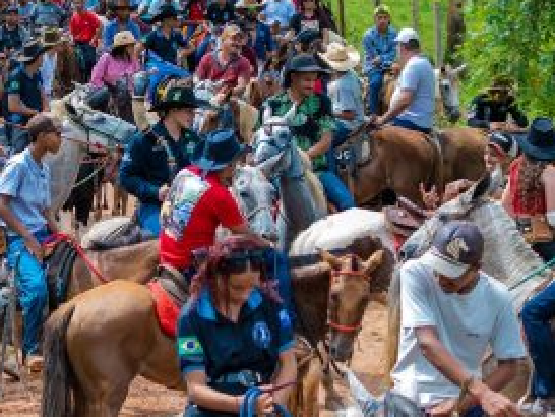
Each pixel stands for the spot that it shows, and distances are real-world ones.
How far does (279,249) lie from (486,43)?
21.7ft

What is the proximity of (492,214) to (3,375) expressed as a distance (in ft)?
13.9

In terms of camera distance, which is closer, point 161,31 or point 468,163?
point 468,163

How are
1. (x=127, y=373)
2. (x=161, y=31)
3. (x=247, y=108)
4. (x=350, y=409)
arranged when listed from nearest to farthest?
(x=350, y=409) → (x=127, y=373) → (x=247, y=108) → (x=161, y=31)

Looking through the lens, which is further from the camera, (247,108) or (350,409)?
(247,108)

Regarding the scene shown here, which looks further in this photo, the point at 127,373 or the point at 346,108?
the point at 346,108

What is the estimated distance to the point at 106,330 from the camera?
8752mm

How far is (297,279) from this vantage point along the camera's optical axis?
9.95m

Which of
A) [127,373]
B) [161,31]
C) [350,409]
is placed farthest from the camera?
[161,31]

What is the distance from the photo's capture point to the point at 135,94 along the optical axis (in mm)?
16607

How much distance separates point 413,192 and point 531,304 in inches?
278

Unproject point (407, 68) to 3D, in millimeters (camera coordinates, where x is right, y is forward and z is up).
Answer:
(1458, 16394, 1588)

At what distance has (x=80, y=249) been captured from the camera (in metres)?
10.5

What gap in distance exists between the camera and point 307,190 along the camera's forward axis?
491 inches

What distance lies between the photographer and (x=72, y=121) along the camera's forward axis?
1453cm

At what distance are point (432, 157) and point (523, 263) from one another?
20.5ft

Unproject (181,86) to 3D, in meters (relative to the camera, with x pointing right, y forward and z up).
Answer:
(-0.71, 10.71, 0.91)

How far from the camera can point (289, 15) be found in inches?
922

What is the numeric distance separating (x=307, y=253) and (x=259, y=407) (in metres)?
4.36

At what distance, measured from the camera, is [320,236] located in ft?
36.2

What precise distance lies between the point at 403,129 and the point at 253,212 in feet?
19.8

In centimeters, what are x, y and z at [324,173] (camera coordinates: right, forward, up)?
(45, 1418, 34)

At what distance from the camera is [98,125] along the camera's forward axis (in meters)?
14.7
